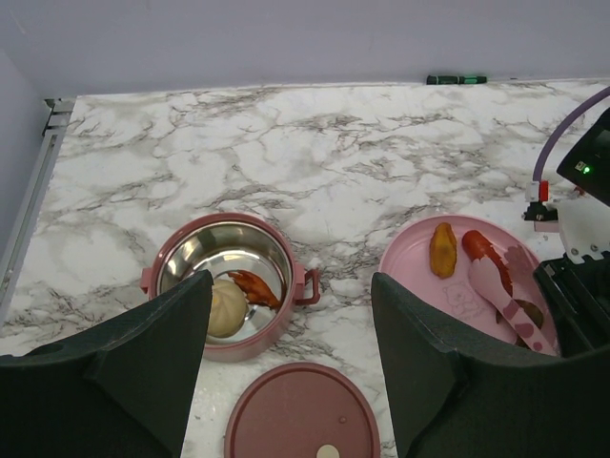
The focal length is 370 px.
1. If the picture loses rows of pixels from its top, does the red sausage outlast the maroon disc lid?
no
2. Using only one horizontal arrow key, which one, left or right, walks a crosshair from the red sausage onto the maroon disc lid?
left
3. In a horizontally flipped copy of this image, which side of the red sausage would the maroon disc lid be on, right or left?
right
4. If someone viewed this photo upside down, would the red sausage look lower than the maroon disc lid to them?
yes
